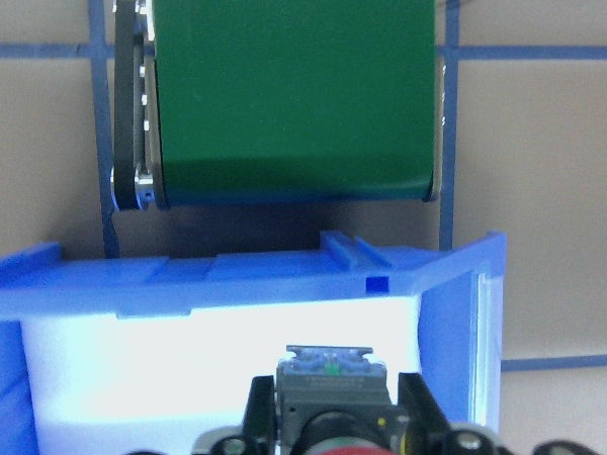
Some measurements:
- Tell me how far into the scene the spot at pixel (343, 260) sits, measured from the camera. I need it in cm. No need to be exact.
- Around 24 centimeters
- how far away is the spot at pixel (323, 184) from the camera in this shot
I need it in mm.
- Around 260 millimeters
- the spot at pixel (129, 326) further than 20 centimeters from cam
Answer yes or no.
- Yes
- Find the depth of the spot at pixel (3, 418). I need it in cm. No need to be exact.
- Around 28 centimeters
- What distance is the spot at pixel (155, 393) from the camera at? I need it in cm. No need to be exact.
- Around 33 centimeters
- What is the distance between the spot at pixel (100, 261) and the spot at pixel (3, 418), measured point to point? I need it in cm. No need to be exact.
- Around 11 centimeters
